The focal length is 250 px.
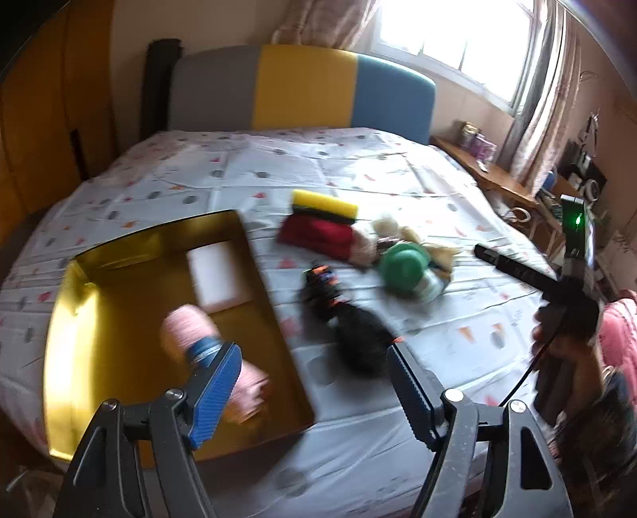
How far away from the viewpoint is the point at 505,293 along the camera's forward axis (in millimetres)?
367

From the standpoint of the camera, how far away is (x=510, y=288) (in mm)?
379

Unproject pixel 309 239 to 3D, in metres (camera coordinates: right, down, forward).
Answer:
(-0.006, -0.053, 0.338)

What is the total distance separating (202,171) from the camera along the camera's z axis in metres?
0.466

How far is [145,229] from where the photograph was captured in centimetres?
26.6

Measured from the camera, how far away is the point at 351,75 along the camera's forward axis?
69.5 cm

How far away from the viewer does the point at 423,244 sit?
1.097 ft

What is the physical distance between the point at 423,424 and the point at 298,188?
464mm

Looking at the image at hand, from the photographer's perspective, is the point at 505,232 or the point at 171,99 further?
the point at 171,99

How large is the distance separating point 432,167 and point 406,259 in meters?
0.446

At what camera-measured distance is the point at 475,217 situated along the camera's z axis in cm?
50.5

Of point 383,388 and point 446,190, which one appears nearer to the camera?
point 383,388

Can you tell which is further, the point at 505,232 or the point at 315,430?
the point at 505,232

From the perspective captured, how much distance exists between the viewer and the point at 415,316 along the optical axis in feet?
0.994

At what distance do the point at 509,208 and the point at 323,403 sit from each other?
1.343 m

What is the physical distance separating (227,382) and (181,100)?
1.069 meters

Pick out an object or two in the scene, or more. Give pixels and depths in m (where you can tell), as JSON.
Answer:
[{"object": "gold tray", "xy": [71, 318]}, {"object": "wooden wall panels", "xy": [47, 132]}, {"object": "pink towel roll", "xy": [191, 330], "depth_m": 0.199}]

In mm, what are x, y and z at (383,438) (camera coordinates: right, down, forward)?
(68, 155, 193)
